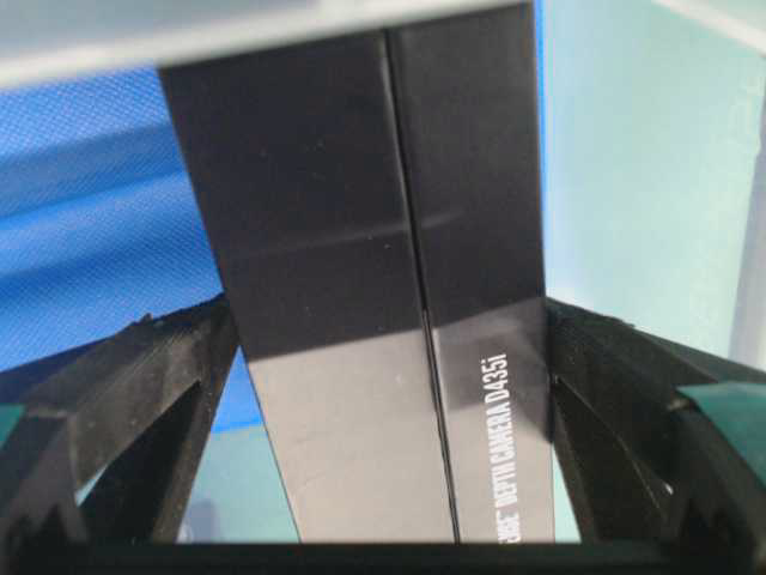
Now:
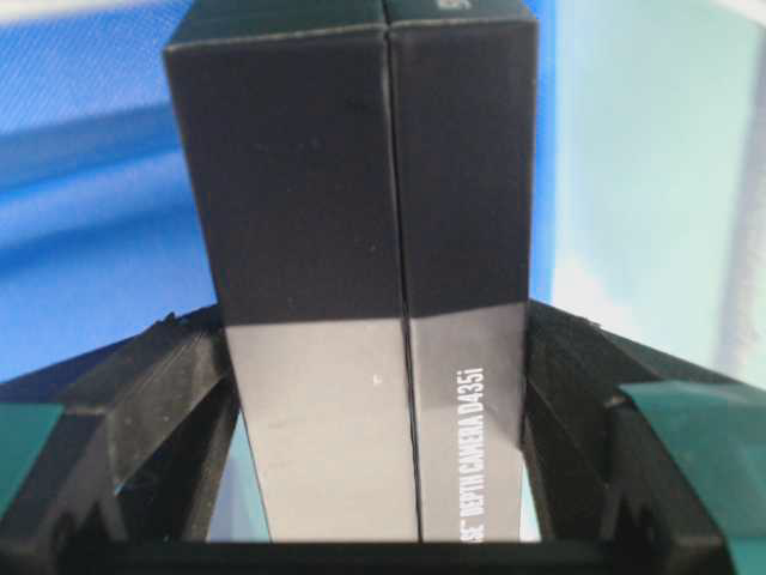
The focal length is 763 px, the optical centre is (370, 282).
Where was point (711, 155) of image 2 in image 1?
[718, 194]
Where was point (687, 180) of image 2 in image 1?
[693, 220]
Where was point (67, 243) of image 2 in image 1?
[40, 296]
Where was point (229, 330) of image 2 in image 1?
moved
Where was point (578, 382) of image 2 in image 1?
on the gripper
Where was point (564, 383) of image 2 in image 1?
on the gripper
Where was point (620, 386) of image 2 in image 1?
on the gripper
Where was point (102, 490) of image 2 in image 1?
on the gripper
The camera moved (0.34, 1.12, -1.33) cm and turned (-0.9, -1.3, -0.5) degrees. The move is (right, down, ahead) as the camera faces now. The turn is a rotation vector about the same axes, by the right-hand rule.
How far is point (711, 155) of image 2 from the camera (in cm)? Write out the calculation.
In image 1: (718, 194)
Lens distortion: small
Corrected for the turn = (718, 194) rotated by (0.9, 1.3, 0.5) degrees = (741, 184)
Disparity in x = 741 - 711 = 30 px
Pixels from centre = 741 - 370 = 371 px
Depth = (focal length * move right - pixels from centre * move ahead) / disparity = (763 * 0.34 - 371 * (-1.33)) / 30 = (259.42 - (-493.43)) / 30 = 752.85 / 30 = 25.1 cm
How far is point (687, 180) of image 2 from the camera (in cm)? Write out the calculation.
In image 1: (693, 220)
Lens distortion: small
Corrected for the turn = (693, 220) rotated by (0.9, 1.3, 0.5) degrees = (715, 210)
Disparity in y = 210 - 180 = 30 px
Pixels from centre = 210 - 282 = -72 px
Depth = (focal length * move down - pixels from centre * move ahead) / disparity = (763 * 1.12 - (-72) * (-1.33)) / 30 = (854.56 - 95.76) / 30 = 758.8 / 30 = 25.3 cm
